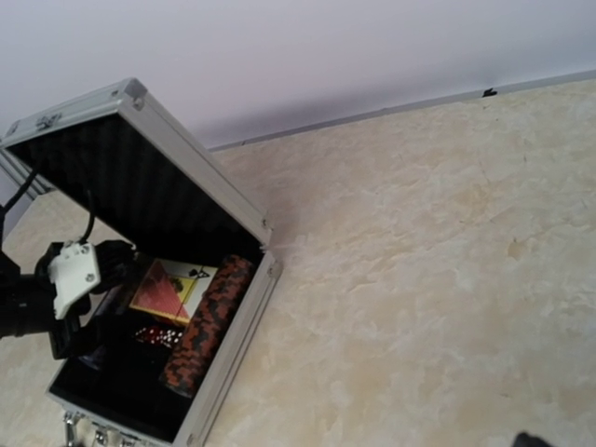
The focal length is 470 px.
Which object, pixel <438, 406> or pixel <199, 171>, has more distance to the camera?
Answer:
Pixel <199, 171>
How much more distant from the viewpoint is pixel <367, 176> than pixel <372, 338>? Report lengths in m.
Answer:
0.144m
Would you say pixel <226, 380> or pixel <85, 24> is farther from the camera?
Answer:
Pixel <85, 24>
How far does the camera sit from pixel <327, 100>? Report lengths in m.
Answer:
0.643m
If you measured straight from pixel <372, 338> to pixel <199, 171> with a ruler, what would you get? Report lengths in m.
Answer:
0.196m
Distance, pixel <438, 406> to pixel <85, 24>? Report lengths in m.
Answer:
0.662m
